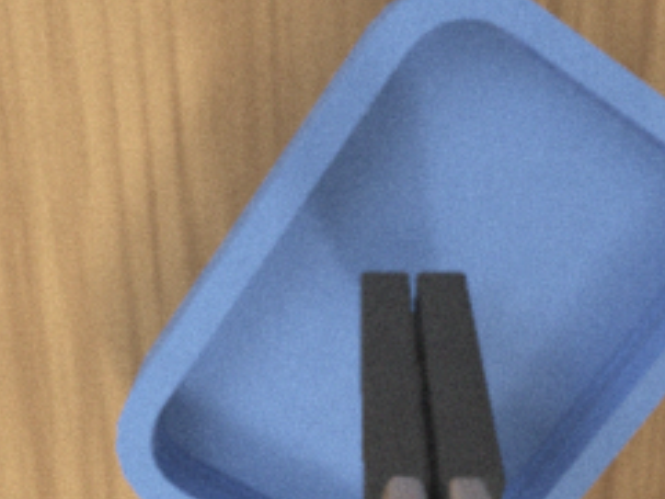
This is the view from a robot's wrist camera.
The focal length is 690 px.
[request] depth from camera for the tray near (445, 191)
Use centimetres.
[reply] 11.9 centimetres
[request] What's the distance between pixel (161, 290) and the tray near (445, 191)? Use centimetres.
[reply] 5.3 centimetres
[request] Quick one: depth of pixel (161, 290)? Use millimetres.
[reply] 126 millimetres
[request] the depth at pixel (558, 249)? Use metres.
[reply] 0.124 metres
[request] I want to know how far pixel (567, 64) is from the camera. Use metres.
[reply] 0.103 metres
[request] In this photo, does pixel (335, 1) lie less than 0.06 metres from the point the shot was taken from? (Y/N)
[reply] N
